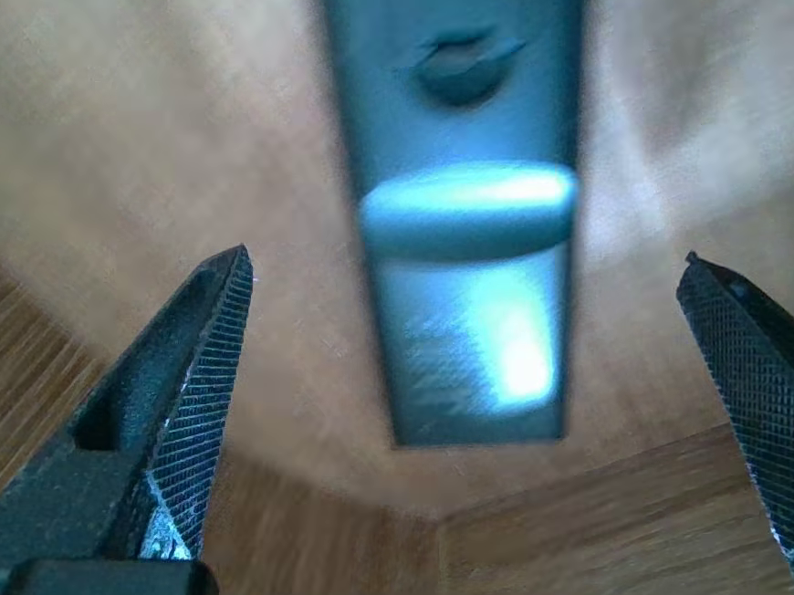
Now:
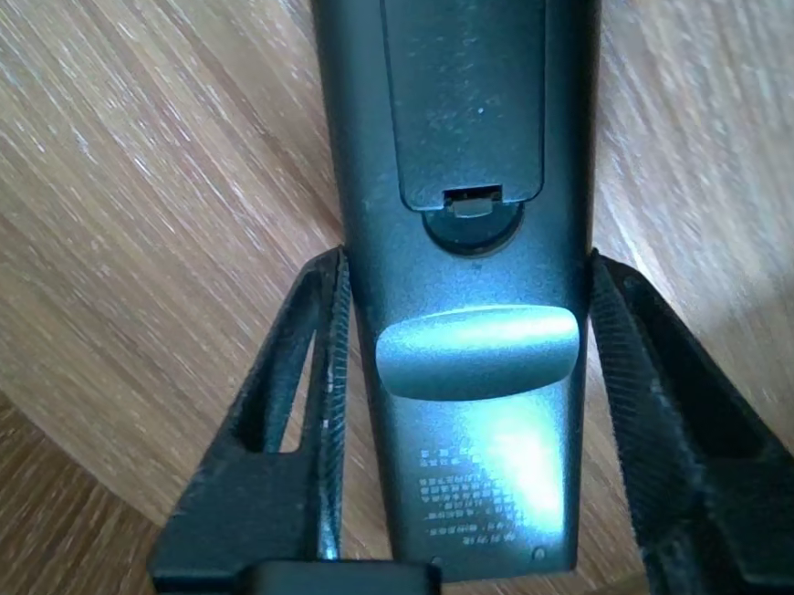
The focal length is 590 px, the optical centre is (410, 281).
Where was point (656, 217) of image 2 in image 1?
[652, 103]
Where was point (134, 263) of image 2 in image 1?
[109, 109]
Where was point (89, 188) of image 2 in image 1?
[63, 21]
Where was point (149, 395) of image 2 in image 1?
[123, 254]
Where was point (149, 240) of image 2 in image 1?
[124, 85]
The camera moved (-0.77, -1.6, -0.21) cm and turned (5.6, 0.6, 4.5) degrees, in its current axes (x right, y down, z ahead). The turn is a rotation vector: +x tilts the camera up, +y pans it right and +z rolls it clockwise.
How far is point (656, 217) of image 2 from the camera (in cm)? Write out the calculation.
Same point in image 1: (652, 103)
Lens distortion: small
Corrected for the turn = (652, 103) rotated by (-5.6, -0.6, -4.5) degrees = (627, 147)
Parallax in y = 147 − 217 = -70 px
Pixels from centre = 147 − 281 = -134 px
Depth = (focal length × move down − pixels from centre × move ahead) ÷ parallax = (590 × (-1.6) − (-134) × (-0.21)) ÷ (-70) = (-944 − 28.14) ÷ (-70) = -972.14 ÷ (-70) = 13.9 cm
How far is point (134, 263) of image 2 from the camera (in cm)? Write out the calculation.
Same point in image 1: (109, 109)
Lens distortion: small
Corrected for the turn = (109, 109) rotated by (-5.6, -0.6, -4.5) degrees = (98, 193)
Parallax in y = 193 − 263 = -70 px
Pixels from centre = 193 − 281 = -88 px
Depth = (focal length × move down − pixels from centre × move ahead) ÷ parallax = (590 × (-1.6) − (-88) × (-0.21)) ÷ (-70) = (-944 − 18.48) ÷ (-70) = -962.48 ÷ (-70) = 13.7 cm
